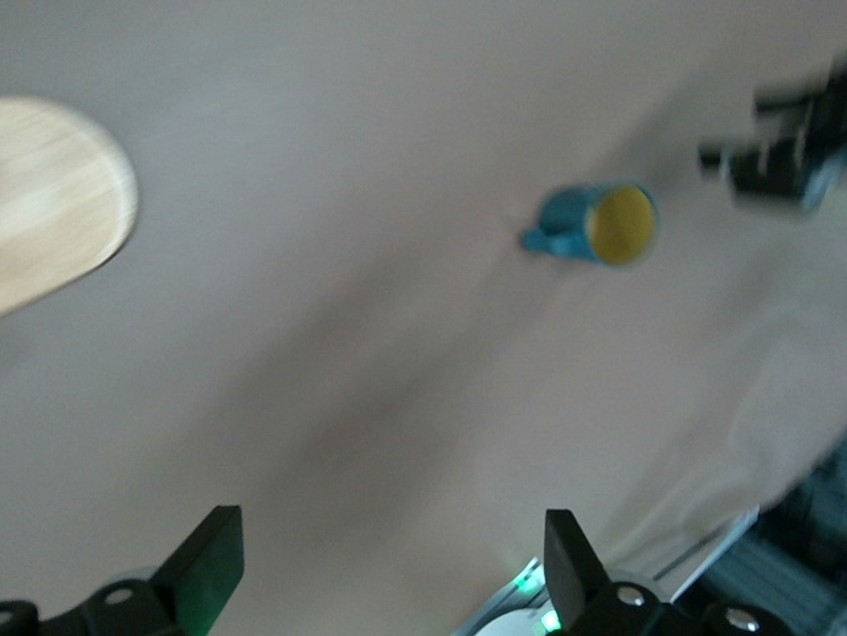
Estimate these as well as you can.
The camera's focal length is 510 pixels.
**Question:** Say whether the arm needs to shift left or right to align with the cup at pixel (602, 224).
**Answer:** right

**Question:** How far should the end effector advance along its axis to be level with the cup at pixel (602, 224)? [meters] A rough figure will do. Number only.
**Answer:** 0.33

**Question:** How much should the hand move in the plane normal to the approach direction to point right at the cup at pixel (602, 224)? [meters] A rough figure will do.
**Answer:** right 0.17, then up 0.13

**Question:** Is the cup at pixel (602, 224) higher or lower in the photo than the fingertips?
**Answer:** higher

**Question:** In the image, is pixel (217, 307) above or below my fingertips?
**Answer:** above

